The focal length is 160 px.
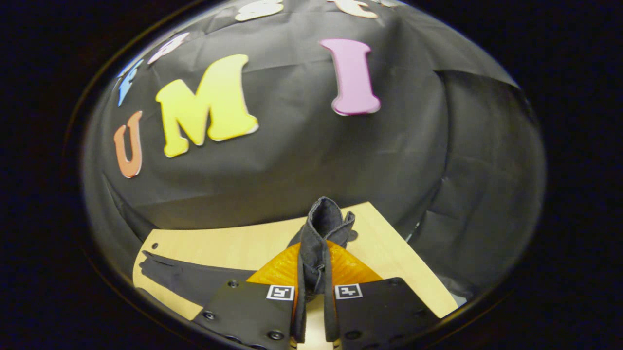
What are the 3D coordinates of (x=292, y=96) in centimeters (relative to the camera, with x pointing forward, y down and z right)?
(37.0, -25.7, -5.6)

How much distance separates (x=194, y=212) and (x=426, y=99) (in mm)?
1060

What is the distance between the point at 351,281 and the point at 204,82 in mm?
578

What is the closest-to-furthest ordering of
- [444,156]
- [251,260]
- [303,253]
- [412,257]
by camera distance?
[303,253]
[412,257]
[251,260]
[444,156]

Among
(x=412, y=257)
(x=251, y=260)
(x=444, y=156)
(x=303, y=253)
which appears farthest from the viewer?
(x=444, y=156)

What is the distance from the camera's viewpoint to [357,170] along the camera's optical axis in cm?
52.9

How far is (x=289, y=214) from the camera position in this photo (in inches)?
22.33

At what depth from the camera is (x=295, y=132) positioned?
0.414 meters

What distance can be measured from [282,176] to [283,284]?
418 mm

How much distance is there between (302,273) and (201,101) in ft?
1.721

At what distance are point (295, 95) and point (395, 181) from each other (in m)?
0.515

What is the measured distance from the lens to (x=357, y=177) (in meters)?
0.546

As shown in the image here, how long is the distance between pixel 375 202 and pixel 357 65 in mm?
595

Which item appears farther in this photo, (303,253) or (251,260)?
(251,260)

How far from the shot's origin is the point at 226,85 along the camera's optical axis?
31.8 cm

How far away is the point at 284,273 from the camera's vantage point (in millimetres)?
80

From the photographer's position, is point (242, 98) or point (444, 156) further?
point (444, 156)

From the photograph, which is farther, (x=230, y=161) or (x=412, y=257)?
(x=230, y=161)

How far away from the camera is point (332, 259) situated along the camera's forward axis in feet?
0.326

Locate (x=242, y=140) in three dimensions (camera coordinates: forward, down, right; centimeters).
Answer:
(39.5, -12.2, -19.9)

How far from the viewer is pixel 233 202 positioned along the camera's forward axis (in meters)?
0.484

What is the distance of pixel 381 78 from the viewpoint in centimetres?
37.9

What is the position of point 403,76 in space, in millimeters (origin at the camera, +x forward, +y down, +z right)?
(378, -429, 334)
